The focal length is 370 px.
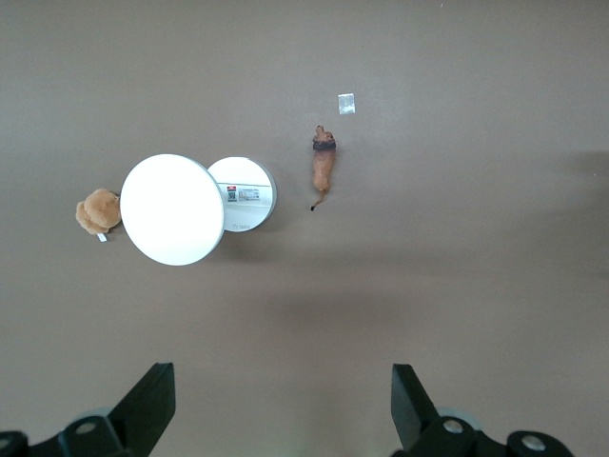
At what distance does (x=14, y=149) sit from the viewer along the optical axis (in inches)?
24.73

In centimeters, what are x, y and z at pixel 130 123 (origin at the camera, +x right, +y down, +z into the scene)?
(-29.1, -18.0, 60.4)

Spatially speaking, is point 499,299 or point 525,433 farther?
point 499,299

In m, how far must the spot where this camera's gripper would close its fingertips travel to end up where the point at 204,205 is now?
0.25

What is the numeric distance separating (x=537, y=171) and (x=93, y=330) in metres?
0.80

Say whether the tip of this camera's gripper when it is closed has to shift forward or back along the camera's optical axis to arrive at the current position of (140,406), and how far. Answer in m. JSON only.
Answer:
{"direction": "back", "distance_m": 0.044}

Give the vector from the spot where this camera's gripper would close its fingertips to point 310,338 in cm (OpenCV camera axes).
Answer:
(1.6, 12.1, 47.6)

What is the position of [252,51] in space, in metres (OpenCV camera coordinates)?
(-0.085, -0.280, 0.568)

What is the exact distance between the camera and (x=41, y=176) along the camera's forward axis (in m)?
0.63

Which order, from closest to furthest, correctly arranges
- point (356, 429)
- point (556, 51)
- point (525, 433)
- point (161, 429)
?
point (525, 433), point (161, 429), point (556, 51), point (356, 429)

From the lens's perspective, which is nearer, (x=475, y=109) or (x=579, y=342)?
(x=475, y=109)

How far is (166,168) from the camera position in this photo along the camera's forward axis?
37.2 centimetres

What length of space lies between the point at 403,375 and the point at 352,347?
1.713 feet

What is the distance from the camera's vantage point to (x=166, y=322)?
0.66m

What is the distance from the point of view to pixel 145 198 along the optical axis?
383 mm

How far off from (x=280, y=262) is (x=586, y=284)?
49.4 cm

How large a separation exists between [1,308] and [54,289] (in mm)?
117

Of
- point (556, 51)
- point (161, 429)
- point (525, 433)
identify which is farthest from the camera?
point (556, 51)

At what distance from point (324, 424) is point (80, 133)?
2.166 feet

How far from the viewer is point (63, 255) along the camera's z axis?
65.4 cm

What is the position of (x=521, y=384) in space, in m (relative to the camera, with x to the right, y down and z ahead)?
(0.364, 0.257, 0.621)

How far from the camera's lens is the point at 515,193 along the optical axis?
1.871 ft

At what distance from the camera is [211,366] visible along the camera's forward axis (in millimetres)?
666

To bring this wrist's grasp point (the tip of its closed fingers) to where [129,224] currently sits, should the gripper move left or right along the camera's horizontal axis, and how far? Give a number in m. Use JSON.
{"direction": "left", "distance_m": 0.180}

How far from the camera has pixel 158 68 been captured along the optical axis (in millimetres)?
585

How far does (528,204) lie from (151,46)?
643 mm
